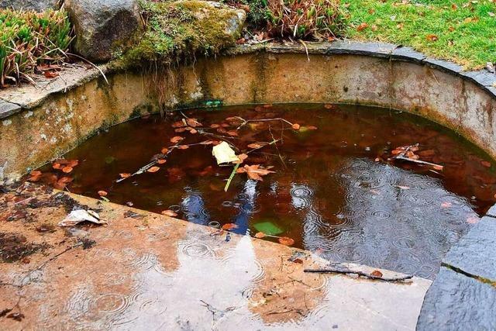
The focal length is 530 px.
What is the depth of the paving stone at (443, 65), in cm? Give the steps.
Edges: (425, 58), (464, 70)
True span ≈ 38.7 cm
Span in the image = √((464 - 425)² + (70 - 58)²) = 41 px
Distance from the camera = focal length × true span / span in the image = 530 × 38.7 / 41 = 500.3 cm
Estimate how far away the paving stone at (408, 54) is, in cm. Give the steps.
Edges: (392, 51), (426, 57)
True span ≈ 34.7 cm
Span in the image = √((426 - 392)² + (57 - 51)²) = 35 px
Distance from the camera = focal length × true span / span in the image = 530 × 34.7 / 35 = 525.5 cm
